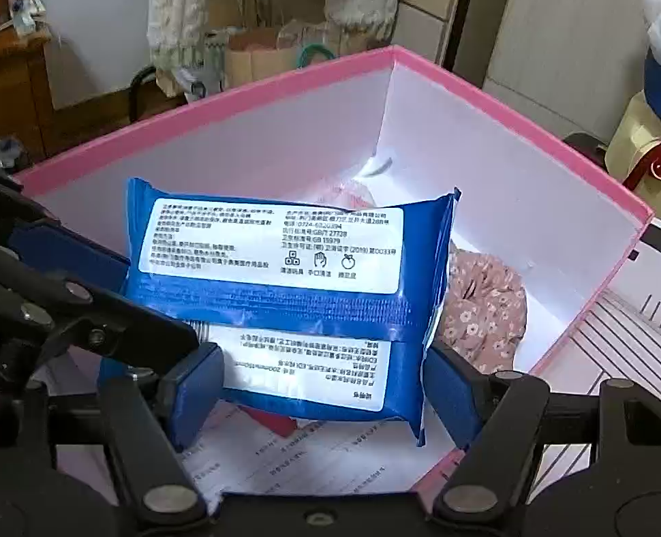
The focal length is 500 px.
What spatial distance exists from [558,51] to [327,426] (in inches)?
32.95

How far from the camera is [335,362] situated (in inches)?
6.23

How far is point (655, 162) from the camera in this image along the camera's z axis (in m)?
0.59

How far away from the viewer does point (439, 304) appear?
15.7cm

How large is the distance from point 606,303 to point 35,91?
1139 millimetres

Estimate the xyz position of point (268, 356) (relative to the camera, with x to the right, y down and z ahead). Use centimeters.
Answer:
(-2.0, 2.9, 16.2)

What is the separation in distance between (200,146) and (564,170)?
208 millimetres

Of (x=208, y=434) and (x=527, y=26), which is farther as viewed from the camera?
(x=527, y=26)

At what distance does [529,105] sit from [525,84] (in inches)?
1.70

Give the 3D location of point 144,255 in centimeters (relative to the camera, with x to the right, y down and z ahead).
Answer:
(-6.7, -0.4, 17.4)

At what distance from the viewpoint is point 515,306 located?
274 mm

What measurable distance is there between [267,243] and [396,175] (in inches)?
9.29

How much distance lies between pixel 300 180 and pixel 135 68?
1.41 m

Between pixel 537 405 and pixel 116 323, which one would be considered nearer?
pixel 537 405

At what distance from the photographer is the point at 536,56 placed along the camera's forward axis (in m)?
0.84

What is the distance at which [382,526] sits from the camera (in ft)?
0.18

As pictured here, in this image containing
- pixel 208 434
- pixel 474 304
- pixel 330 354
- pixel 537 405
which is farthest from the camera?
pixel 474 304

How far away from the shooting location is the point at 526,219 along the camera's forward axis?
1.007ft

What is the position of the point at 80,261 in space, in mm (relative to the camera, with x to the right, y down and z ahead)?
(-89, -2, 167)

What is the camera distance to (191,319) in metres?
0.17

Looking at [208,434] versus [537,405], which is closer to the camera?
[537,405]

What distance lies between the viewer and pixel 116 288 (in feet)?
0.59

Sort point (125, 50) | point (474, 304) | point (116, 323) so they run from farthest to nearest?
1. point (125, 50)
2. point (474, 304)
3. point (116, 323)
